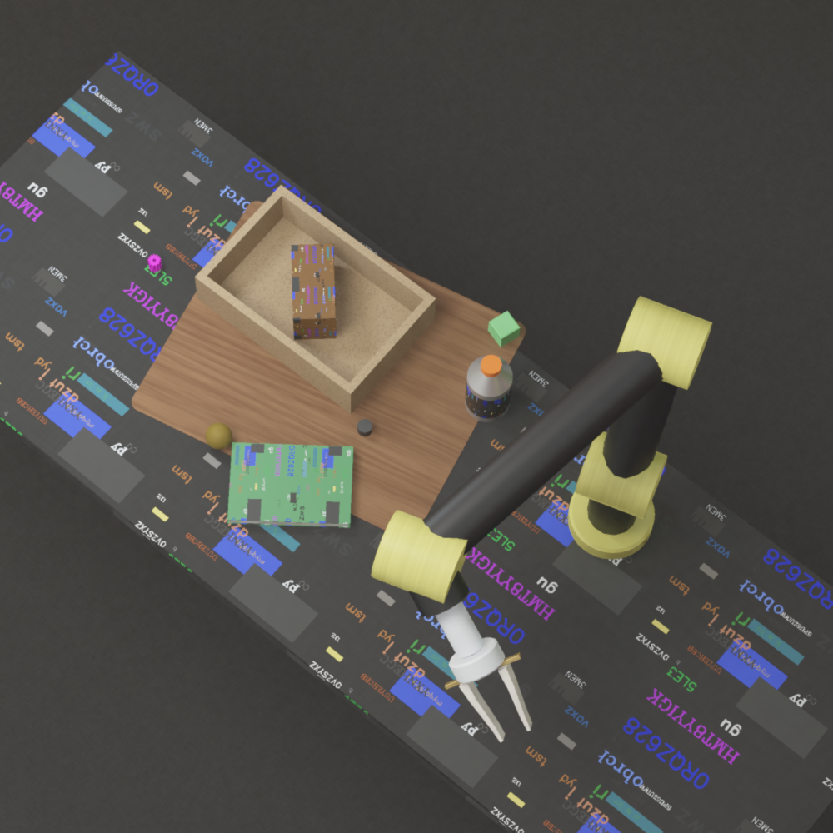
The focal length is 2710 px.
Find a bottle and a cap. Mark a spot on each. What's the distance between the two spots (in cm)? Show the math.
Bottle: pixel (488, 388), depth ~ 394.4 cm
Cap: pixel (365, 427), depth ~ 401.3 cm
Offset across the image ~ 18.9 cm
Depth offset = 401.3 - 394.4 = 6.9 cm
Straight-line distance = sqrt(offset across the image**2 + depth offset**2) = sqrt(18.9**2 + 6.9**2) = 20.1 cm
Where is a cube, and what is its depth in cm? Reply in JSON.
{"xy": [504, 328], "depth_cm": 406.2}
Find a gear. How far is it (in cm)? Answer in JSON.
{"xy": [154, 263], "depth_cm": 410.4}
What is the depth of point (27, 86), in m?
5.230
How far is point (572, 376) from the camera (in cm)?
501.5
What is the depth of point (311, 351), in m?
4.075
